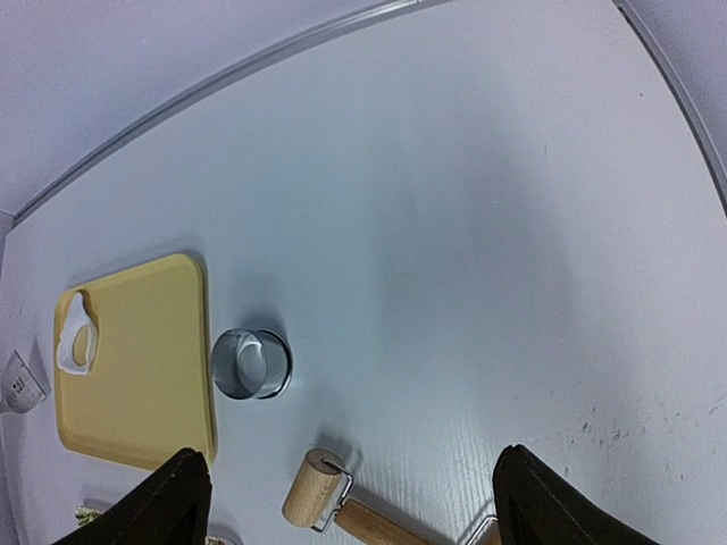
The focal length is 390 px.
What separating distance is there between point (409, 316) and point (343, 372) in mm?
66

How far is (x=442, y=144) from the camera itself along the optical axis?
0.30 metres

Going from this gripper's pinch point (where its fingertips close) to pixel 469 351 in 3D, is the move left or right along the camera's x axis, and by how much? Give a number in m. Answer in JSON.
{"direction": "right", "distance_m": 0.077}

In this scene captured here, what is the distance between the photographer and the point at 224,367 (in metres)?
0.31

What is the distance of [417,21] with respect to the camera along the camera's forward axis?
1.093 ft

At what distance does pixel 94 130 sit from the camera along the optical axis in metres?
0.47

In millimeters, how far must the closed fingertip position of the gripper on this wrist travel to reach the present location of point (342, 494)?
193

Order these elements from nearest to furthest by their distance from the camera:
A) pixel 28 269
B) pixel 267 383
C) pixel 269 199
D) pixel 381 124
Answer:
pixel 267 383 → pixel 381 124 → pixel 269 199 → pixel 28 269

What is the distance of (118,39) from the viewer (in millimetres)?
335

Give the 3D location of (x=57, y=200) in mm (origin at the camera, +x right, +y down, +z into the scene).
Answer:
(-506, -124, 524)

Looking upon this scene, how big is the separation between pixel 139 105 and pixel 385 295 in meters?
0.43

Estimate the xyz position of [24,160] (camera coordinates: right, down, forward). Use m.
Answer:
(-0.555, -0.189, 0.474)

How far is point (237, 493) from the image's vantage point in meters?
0.30

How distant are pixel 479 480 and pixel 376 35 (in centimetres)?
40.6

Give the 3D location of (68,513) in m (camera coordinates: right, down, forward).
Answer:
(-0.422, 0.354, 0.391)

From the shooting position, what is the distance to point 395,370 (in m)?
0.28

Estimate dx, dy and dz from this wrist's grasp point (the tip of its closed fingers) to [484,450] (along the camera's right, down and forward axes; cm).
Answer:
(8.7, 7.2, 15.0)

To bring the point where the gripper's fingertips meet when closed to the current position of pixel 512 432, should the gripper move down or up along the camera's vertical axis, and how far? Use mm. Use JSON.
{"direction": "down", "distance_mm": 58}

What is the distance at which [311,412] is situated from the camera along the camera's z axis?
0.29 m

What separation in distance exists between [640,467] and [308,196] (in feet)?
1.11

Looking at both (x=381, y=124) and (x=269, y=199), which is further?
(x=269, y=199)

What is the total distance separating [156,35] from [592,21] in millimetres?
457

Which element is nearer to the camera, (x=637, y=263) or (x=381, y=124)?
(x=637, y=263)

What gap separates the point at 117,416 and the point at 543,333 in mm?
439

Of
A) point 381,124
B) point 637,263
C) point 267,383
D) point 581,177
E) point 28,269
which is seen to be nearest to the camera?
point 637,263

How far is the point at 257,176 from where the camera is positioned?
36.0 cm
